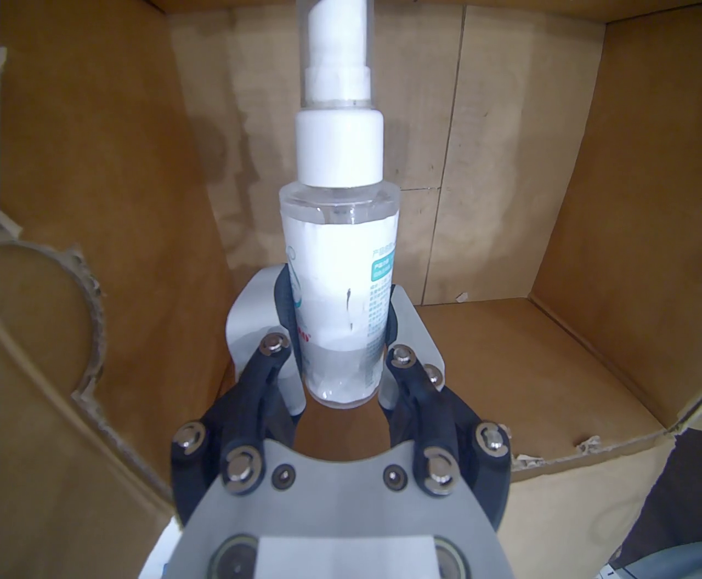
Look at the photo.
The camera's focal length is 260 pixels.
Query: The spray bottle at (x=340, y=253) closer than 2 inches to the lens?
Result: nope
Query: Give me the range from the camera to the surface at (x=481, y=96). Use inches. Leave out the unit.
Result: 6.7
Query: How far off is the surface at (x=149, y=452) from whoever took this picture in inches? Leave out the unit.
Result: 4.2
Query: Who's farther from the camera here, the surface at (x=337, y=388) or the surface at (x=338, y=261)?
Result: surface at (x=337, y=388)
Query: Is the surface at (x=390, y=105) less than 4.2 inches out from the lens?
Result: nope
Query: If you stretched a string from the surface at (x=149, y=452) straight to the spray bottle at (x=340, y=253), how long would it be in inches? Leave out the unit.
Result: 4.7
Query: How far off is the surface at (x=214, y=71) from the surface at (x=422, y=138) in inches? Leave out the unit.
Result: 5.6
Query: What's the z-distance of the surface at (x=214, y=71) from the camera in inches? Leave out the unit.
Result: 6.0
